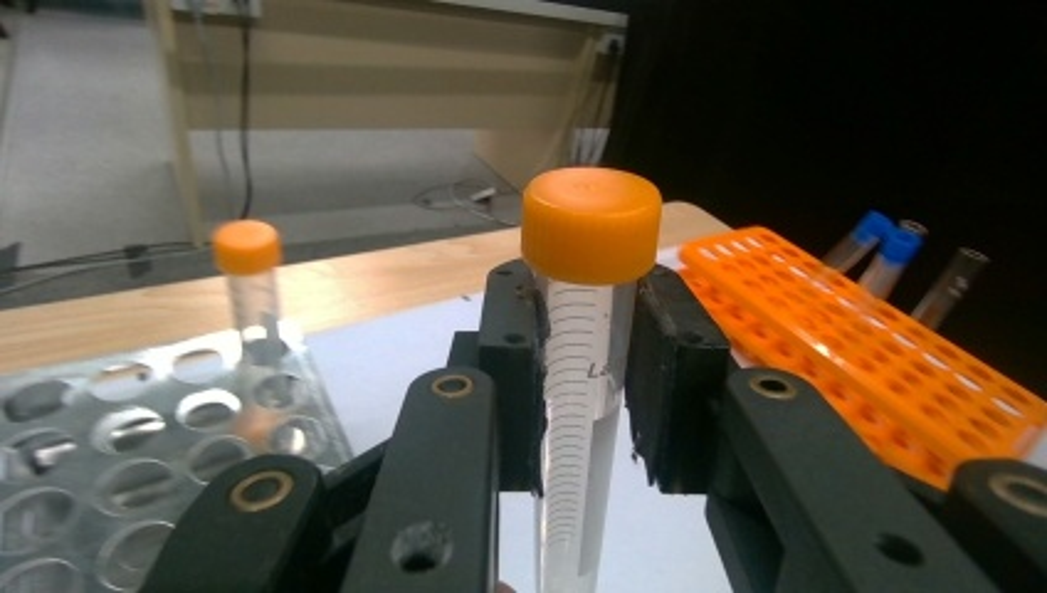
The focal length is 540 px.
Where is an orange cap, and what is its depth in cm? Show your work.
Pixel: (591, 206)
Edges: (522, 226), (658, 226)
Size in the image = 658 - 522 = 136 px
True size ~ 2.2 cm
Distance = focal length * true size / size in the image = 540 * 2.2 / 136 = 8.7 cm
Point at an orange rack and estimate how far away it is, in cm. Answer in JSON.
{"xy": [937, 411], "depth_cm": 32.4}
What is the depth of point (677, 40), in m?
1.328
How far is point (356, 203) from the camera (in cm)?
183.8
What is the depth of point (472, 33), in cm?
151.2
